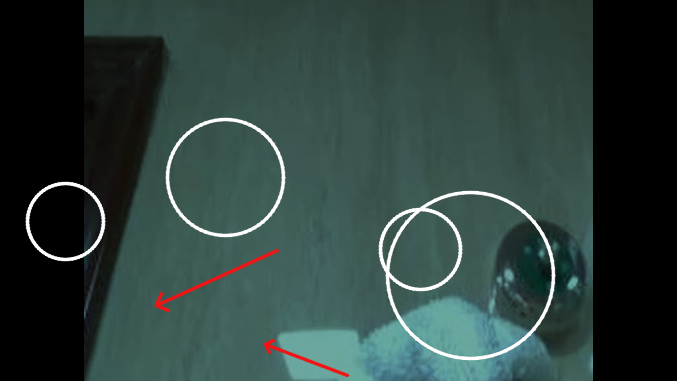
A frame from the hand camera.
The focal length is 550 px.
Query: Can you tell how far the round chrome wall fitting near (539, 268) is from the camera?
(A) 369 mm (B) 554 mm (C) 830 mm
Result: (A)
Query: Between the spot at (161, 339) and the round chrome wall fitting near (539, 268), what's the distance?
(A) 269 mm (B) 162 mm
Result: (A)
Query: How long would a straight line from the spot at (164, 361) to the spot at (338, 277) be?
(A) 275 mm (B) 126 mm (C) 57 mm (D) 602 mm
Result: (B)
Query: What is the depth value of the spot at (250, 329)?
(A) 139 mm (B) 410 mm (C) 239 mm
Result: (B)
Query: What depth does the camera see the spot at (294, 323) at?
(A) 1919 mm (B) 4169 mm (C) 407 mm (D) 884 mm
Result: (C)
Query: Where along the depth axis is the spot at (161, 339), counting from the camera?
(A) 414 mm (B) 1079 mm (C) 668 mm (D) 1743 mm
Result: (A)
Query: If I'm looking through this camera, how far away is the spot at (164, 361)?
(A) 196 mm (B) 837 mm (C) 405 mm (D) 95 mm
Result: (C)
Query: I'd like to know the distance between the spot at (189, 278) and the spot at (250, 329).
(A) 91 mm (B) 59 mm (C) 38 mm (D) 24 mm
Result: (B)
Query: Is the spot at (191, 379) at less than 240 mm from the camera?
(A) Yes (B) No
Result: (B)
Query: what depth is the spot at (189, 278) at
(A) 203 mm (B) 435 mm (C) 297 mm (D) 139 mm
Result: (B)
